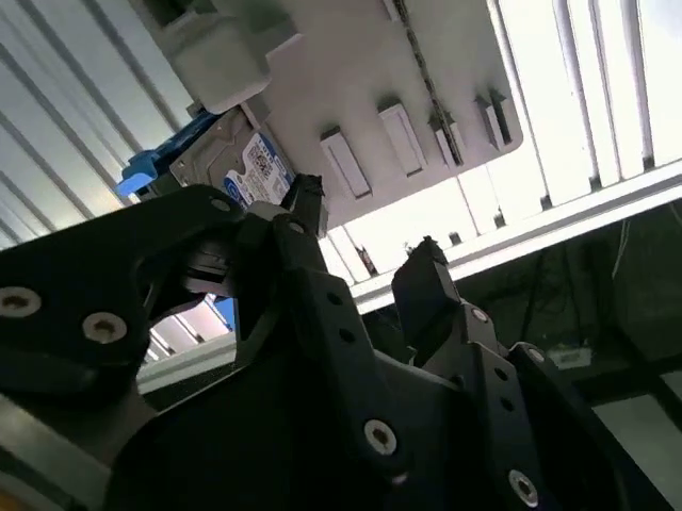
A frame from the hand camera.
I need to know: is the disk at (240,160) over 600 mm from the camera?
no
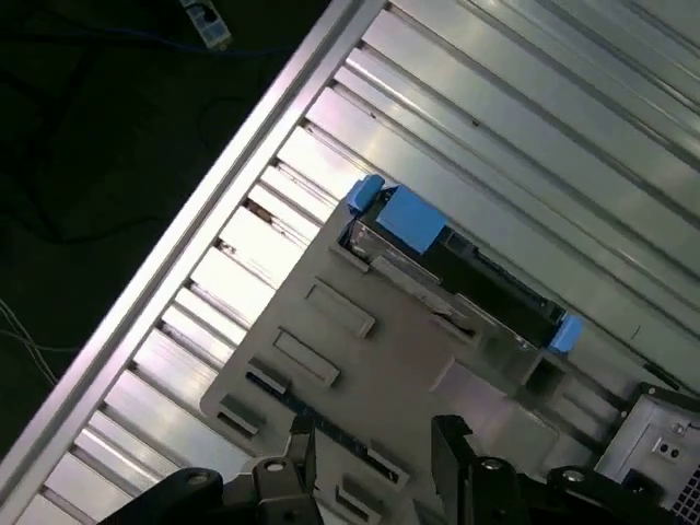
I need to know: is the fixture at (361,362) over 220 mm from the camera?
yes
